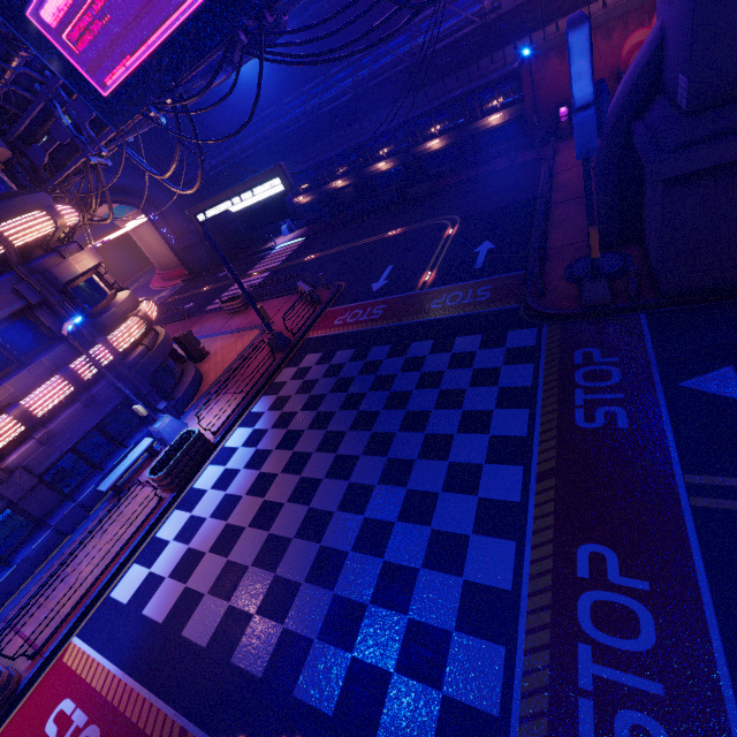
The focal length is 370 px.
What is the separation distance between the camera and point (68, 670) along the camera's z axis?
9.41 metres

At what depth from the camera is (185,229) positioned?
4281cm

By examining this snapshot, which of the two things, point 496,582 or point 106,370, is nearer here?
point 496,582

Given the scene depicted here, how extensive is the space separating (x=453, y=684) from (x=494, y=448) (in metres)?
4.87

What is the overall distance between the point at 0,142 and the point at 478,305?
1926 cm

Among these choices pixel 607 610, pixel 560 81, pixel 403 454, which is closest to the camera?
pixel 607 610

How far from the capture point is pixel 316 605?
810cm

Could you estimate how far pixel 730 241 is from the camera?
9.20 meters

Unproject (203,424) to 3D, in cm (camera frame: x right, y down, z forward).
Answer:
(-719, 243, 1603)

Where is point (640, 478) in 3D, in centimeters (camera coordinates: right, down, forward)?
(546, 220, 739)

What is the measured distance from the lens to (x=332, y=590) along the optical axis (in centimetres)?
822

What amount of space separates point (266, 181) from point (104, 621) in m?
14.2

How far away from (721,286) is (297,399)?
1375 centimetres

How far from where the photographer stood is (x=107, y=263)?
7150 centimetres

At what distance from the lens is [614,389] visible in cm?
920

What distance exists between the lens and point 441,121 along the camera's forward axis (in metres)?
30.1

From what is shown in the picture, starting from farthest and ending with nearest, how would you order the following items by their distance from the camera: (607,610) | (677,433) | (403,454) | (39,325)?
(39,325), (403,454), (677,433), (607,610)

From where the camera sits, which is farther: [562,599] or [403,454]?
[403,454]

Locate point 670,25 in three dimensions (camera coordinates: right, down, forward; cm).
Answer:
(741, -840, 904)

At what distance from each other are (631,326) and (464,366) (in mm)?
4798

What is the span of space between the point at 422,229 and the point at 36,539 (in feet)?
80.9

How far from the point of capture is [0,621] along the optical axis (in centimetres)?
1159

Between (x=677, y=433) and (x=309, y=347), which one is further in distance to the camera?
(x=309, y=347)
